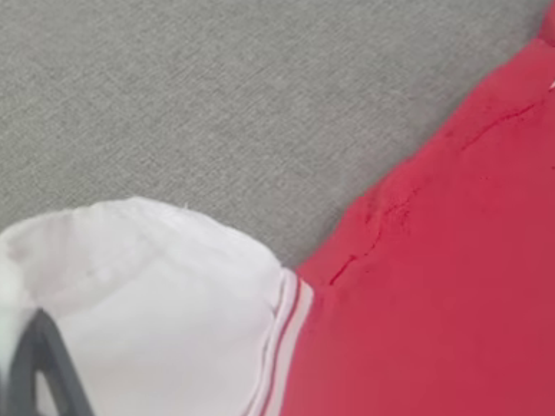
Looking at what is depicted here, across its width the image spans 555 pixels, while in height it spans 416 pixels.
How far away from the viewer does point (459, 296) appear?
305 millimetres

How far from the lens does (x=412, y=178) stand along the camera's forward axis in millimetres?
330

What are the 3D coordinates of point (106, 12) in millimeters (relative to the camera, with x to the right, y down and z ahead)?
(-84, -101, 359)

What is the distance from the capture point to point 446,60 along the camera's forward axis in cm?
38.6

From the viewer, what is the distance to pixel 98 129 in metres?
0.309

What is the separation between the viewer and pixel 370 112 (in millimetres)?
352

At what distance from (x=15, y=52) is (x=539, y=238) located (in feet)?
0.801

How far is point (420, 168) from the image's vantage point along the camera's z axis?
1.096 ft

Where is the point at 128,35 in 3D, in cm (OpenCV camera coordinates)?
(-7.2, -8.6, 35.1)

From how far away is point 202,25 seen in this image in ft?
1.194

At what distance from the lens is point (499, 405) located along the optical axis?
28.5 cm

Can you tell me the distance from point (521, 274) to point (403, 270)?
0.048m

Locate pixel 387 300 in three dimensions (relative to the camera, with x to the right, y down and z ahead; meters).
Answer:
(0.040, 0.036, 0.295)

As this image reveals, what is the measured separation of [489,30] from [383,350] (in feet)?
0.650

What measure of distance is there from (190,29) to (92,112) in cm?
7.4

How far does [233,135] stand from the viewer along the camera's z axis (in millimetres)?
324
